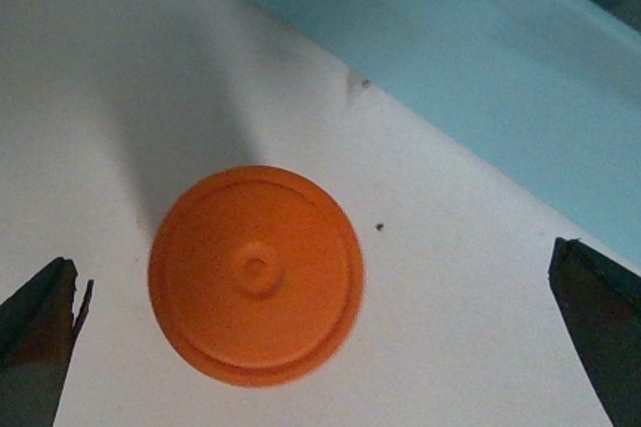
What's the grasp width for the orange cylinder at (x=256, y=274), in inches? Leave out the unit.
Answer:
1.7
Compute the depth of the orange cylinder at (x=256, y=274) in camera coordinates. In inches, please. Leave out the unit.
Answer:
4.9
